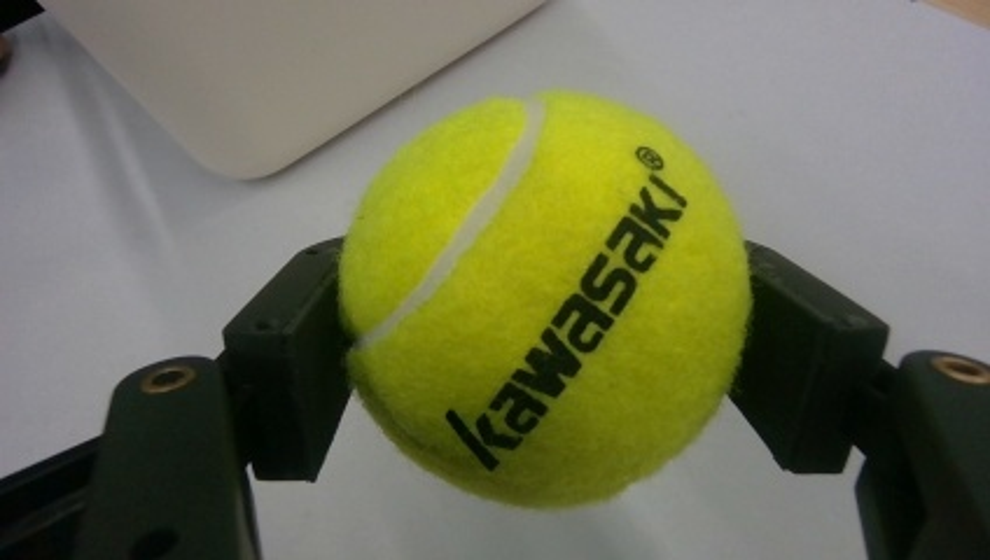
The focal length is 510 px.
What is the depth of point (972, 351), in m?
0.184
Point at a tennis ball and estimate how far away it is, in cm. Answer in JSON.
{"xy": [545, 276], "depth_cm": 6.7}
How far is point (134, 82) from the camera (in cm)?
20.3
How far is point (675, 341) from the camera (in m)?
0.070
